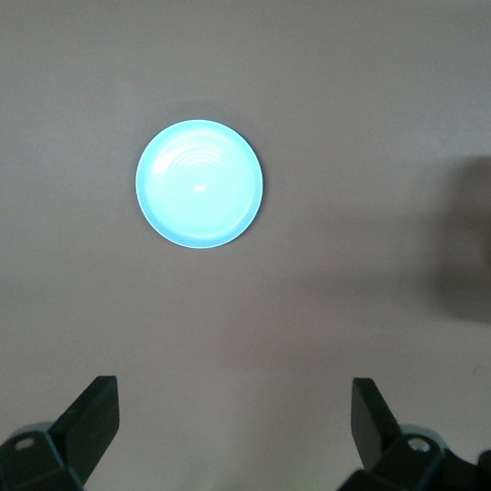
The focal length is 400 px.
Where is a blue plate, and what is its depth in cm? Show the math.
Position in the image: (198, 176)
Opposite edges: (199, 120), (199, 247)
Span in the image = 247 − 120 = 127 px
True span ≈ 18.5 cm
Depth = focal length × true span ÷ span in the image = 400 × 18.5 ÷ 127 = 58.3 cm
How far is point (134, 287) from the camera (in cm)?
62.6
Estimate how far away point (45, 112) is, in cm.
58.1
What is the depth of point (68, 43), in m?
0.565
